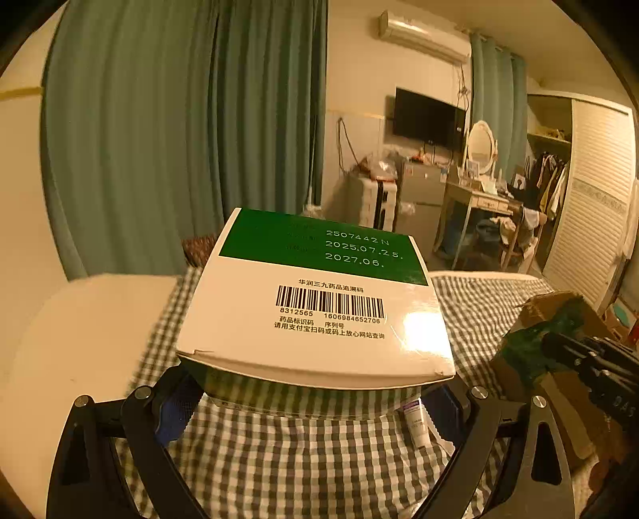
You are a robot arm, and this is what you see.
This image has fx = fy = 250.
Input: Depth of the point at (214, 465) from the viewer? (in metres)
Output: ~0.206 metres
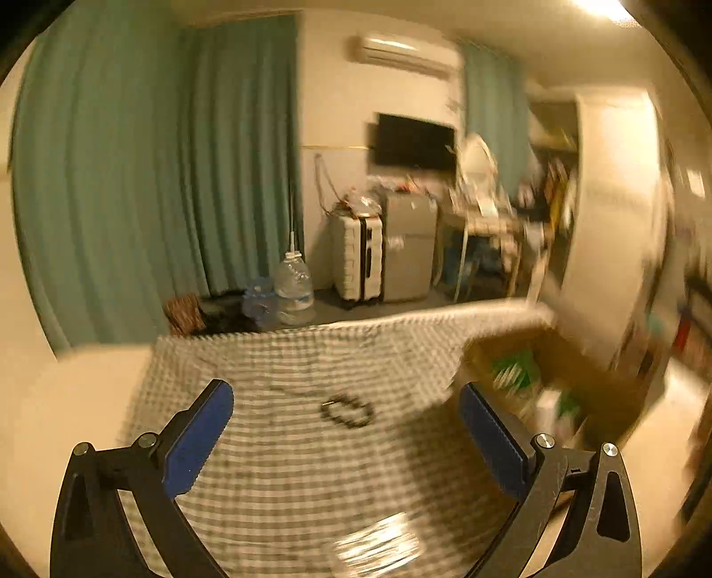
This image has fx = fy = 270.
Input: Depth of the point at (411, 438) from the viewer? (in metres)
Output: ~0.390 metres
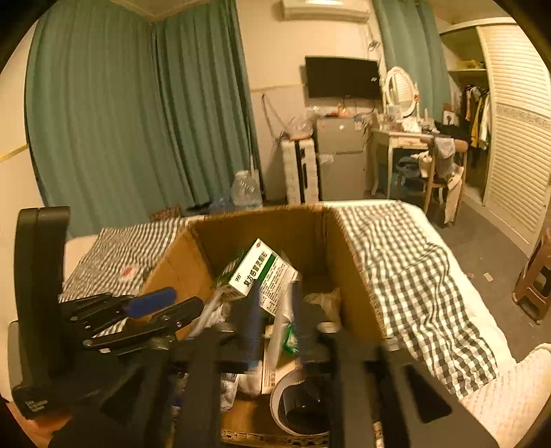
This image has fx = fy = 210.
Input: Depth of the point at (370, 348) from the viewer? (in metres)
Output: ~0.068 metres
